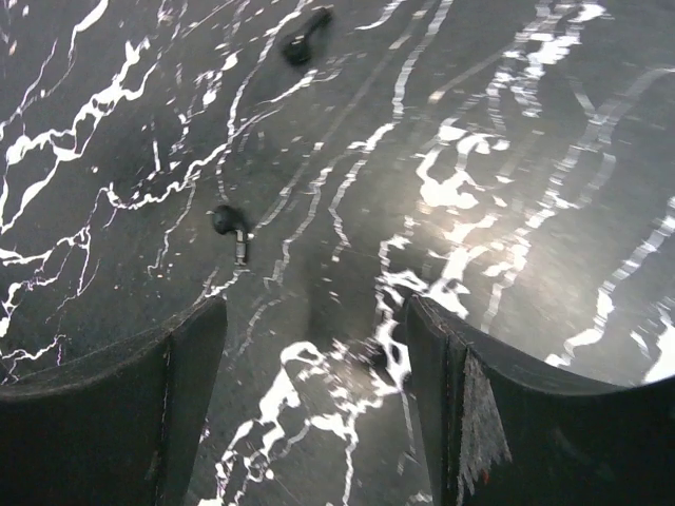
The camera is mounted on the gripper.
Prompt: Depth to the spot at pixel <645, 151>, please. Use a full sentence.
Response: The spot at pixel <645, 151> appears at a camera distance of 18.4 cm.

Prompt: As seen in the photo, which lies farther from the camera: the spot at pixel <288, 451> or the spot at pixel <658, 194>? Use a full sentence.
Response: Looking at the spot at pixel <288, 451> and the spot at pixel <658, 194>, the one further back is the spot at pixel <288, 451>.

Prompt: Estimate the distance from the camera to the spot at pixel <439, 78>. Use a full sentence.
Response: The depth of the spot at pixel <439, 78> is 20.2 cm.

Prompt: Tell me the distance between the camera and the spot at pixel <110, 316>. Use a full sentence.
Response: The range from the camera to the spot at pixel <110, 316> is 24.0 cm.

